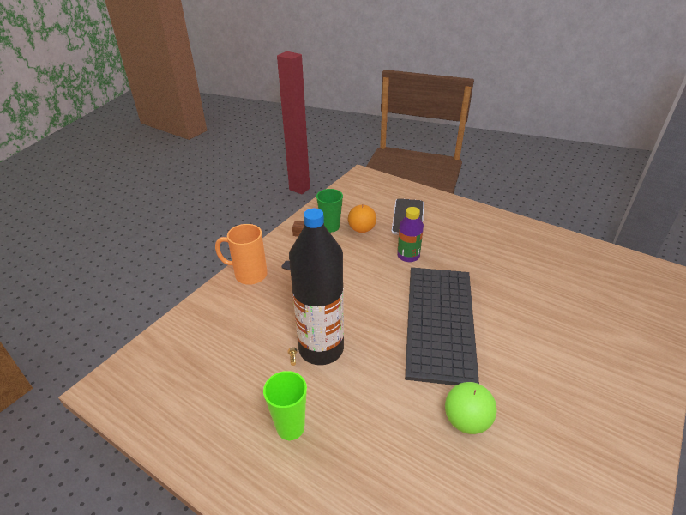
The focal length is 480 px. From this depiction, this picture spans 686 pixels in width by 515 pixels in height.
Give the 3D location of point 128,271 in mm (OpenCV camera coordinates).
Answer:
(-1096, 72, 2466)

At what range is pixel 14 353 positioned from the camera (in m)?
2.065

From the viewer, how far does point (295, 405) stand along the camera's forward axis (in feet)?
2.344

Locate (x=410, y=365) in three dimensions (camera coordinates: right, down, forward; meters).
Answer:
(0.123, 0.196, 0.883)

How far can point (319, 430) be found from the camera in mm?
799

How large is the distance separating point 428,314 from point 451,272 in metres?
0.145

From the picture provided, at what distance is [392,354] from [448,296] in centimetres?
19.1

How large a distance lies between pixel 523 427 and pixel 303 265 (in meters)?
0.451

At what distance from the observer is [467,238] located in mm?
1196

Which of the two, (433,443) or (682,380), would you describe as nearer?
(433,443)

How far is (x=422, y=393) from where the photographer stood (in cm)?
85.2

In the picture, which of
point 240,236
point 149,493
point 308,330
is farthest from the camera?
point 149,493

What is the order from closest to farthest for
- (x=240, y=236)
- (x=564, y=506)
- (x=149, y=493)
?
(x=564, y=506) → (x=240, y=236) → (x=149, y=493)

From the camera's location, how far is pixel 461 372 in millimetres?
866

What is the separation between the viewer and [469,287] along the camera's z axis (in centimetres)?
104.0

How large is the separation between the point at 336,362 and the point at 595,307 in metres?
0.557

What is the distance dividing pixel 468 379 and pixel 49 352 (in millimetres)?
1920

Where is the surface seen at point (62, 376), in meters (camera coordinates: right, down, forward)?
(-1.145, 0.484, 1.970)

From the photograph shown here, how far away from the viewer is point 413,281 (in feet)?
3.466

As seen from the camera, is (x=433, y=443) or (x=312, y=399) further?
(x=312, y=399)

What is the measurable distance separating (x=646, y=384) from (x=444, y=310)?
37.5cm

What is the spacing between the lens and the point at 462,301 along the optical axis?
100.2 cm
